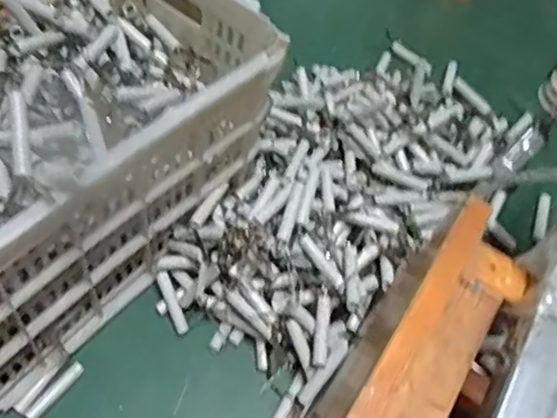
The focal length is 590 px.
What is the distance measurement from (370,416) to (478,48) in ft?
2.911

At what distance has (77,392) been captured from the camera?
2.212 ft

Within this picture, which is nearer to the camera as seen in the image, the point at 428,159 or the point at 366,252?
the point at 366,252

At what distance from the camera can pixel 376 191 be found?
83.2 centimetres

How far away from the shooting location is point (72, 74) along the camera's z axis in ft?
2.064

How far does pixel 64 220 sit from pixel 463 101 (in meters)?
0.706

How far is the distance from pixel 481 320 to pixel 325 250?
0.258m

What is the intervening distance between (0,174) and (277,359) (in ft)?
1.271

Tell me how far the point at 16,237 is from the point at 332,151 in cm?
52.5

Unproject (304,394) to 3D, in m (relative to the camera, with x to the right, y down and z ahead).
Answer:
(0.025, 0.203, 0.674)

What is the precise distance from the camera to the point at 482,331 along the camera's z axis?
0.503 meters

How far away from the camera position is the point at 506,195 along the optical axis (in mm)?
903

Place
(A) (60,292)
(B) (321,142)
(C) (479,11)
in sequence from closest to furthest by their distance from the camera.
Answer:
(A) (60,292)
(B) (321,142)
(C) (479,11)

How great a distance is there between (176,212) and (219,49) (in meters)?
0.210

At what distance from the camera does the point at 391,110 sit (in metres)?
0.885

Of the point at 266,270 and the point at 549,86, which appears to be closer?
the point at 266,270

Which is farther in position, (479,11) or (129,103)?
(479,11)

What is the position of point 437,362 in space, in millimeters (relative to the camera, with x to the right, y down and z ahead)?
(120, 117, 482)

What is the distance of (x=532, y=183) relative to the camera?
895mm

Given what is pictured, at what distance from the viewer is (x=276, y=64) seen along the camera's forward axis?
622 mm

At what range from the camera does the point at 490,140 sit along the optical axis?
93.3 centimetres

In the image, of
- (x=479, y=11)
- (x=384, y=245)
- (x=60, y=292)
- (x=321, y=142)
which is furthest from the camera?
(x=479, y=11)

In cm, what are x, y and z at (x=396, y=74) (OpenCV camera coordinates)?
(19.3, -22.6, 98.9)
